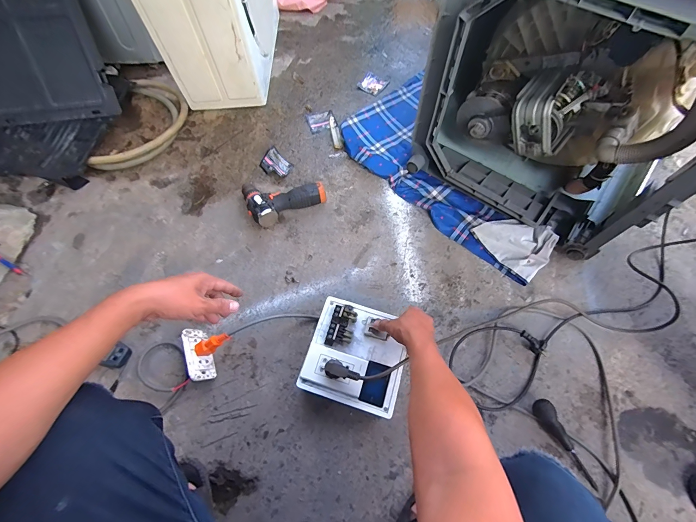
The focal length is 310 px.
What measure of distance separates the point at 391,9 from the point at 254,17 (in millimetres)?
675

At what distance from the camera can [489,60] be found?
2.577 feet

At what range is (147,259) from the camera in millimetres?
794

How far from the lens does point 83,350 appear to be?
12.99 inches

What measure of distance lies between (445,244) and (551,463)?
1.805ft

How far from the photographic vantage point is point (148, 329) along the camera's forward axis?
71.3 cm

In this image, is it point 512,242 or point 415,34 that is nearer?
point 512,242

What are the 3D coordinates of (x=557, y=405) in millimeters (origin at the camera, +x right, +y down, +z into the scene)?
(426, 293, 627)

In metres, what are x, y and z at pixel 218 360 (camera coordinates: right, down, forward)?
(-0.284, 0.220, 0.678)

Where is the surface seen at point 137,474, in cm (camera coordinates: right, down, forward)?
(-22.6, 22.9, 33.1)

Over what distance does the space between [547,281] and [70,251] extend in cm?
121.6

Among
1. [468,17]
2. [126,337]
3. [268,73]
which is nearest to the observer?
[468,17]

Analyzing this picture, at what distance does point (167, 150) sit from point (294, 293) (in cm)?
63.5

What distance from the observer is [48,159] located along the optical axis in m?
0.882

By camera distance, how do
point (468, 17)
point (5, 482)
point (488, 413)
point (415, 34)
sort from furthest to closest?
point (415, 34) → point (488, 413) → point (468, 17) → point (5, 482)

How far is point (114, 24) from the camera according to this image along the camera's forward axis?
105.6 cm

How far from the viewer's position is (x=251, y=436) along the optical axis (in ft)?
2.016

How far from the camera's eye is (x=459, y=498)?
0.799 feet

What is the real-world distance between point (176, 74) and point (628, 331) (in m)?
1.374

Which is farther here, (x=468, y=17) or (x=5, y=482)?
(x=468, y=17)

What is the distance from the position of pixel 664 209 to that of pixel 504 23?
0.549m

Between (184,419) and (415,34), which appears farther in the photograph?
(415,34)

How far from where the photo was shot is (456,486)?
25.5 centimetres
